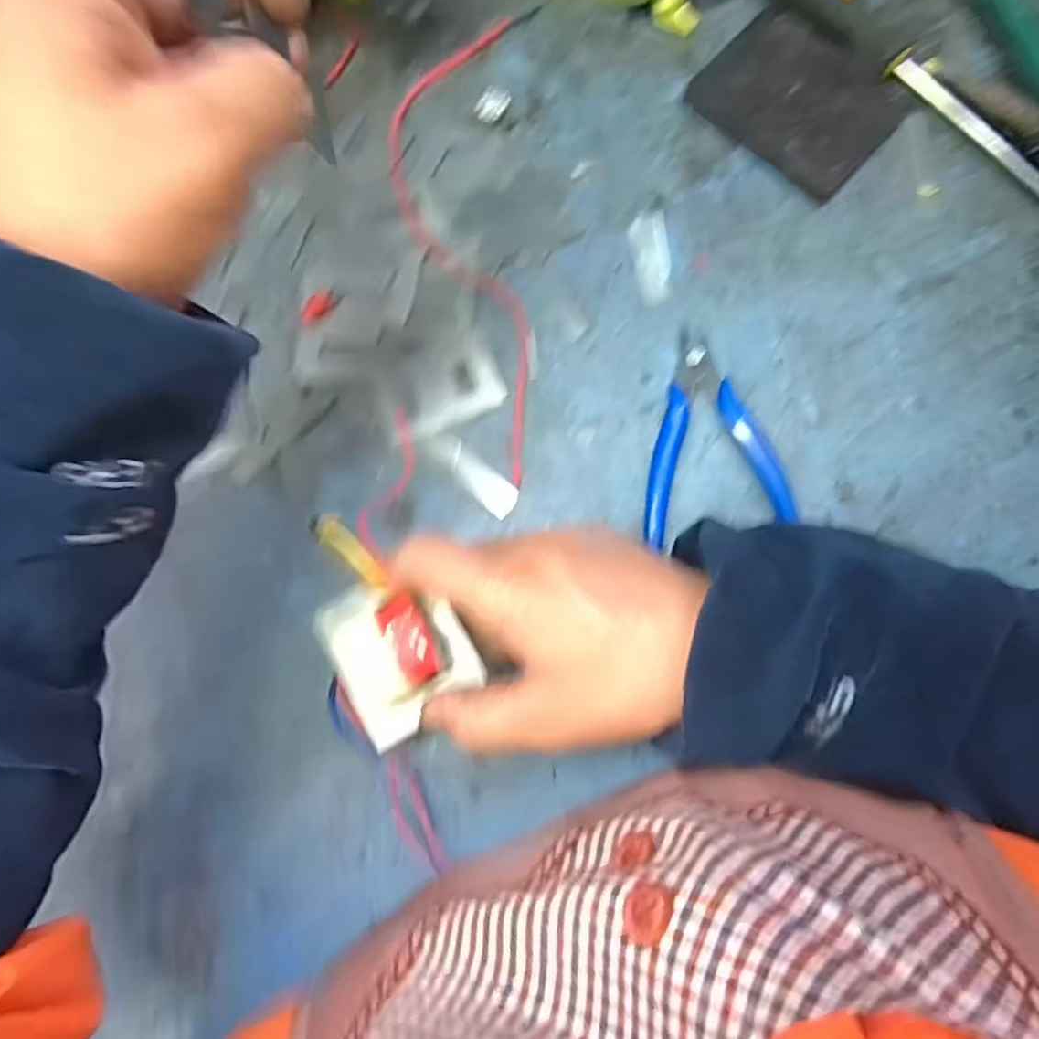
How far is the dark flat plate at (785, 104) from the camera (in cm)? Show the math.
Edges: (728, 43), (870, 157)
Real size ≈ 10.5 cm
Size in the image = sqrt((870 - 728)^2 + (157 - 43)^2) = 182 px
Focal length ≈ 670 px
Depth = focal length * real size / size in the image = 670 * 10.5 / 182 = 38.7 cm
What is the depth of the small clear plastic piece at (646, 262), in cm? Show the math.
Edges: (643, 210), (659, 305)
Real size ≈ 5.4 cm
Size in the image = sqrt((659 - 643)^2 + (305 - 210)^2) = 96 px
Depth = focal length * real size / size in the image = 670 * 5.4 / 96 = 37.7 cm
